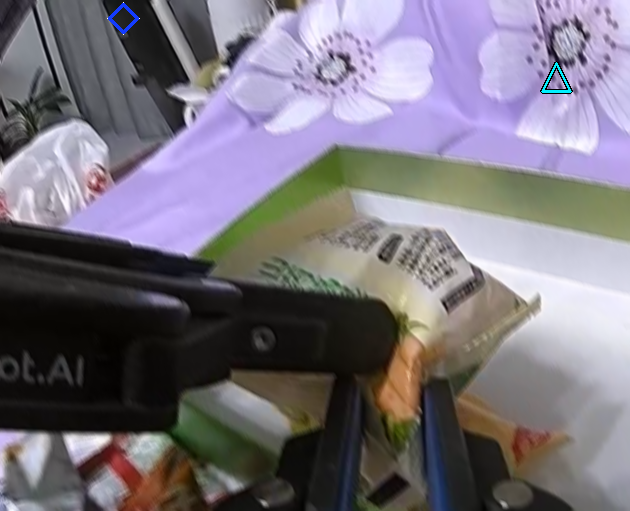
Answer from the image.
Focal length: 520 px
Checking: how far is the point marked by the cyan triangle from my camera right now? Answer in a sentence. The point marked by the cyan triangle appears at a camera distance of 43.9 centimetres.
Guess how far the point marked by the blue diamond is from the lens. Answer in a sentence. Measured from the camera, the point marked by the blue diamond is 120.5 centimetres away.
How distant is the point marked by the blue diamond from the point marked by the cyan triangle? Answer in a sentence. Between the point marked by the cyan triangle and the point marked by the blue diamond, the distance is 116.1 centimetres.
